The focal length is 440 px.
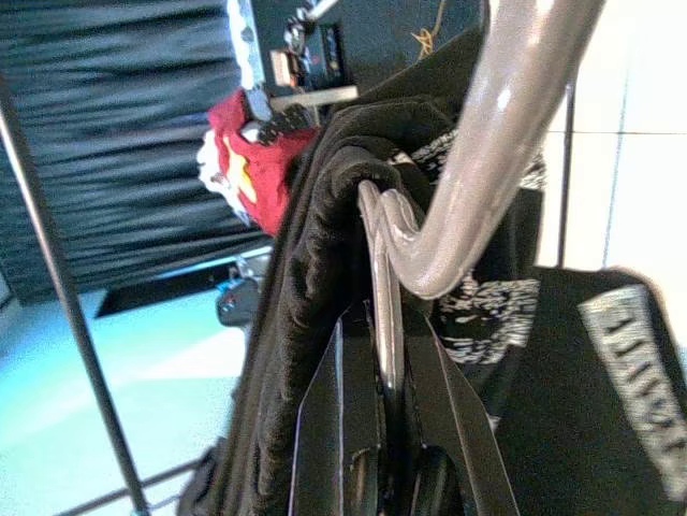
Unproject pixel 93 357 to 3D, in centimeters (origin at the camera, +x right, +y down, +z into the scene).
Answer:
(-41.1, 17.2, 72.3)

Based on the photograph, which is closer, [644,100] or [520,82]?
[520,82]

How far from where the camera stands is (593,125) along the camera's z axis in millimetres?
834

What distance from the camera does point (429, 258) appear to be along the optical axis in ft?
0.201

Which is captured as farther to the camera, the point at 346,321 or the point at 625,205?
the point at 625,205

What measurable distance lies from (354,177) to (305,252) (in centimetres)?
2.1

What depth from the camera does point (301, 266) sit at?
3.87 inches

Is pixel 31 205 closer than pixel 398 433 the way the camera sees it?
No

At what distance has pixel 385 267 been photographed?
77 mm

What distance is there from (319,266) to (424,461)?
0.044 metres

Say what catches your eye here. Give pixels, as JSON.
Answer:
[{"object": "grey hanger", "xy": [471, 194]}]

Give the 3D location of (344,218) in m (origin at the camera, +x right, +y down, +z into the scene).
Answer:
(0.000, -0.007, 0.092)

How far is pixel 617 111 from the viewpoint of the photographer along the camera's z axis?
2.581 feet

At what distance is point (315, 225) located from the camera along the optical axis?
94 mm

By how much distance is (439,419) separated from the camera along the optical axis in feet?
0.224

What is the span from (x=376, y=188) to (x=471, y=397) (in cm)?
4.1

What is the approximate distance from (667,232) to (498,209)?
2.945ft

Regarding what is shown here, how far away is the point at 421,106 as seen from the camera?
122 millimetres
